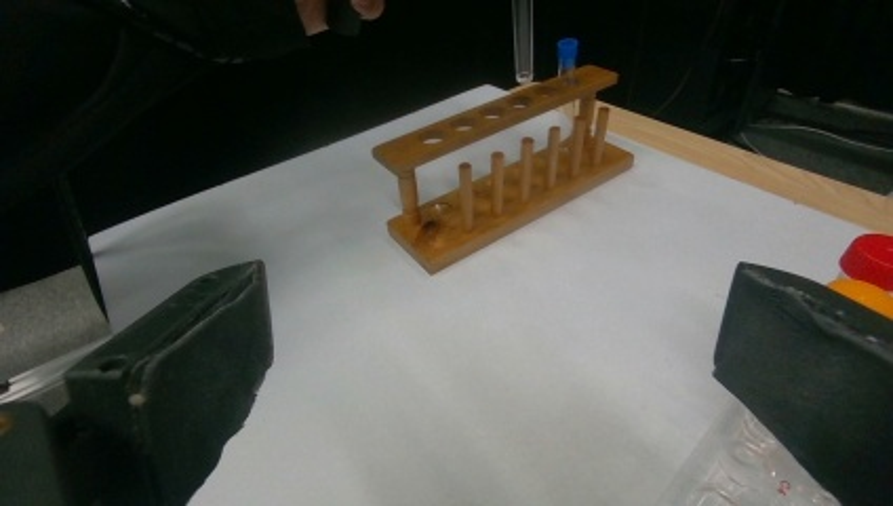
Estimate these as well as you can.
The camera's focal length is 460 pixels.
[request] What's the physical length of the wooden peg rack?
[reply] Roughly 192 mm at its longest.
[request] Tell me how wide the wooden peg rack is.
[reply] My estimate is 105 mm.
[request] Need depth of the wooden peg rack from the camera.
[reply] 375 mm.
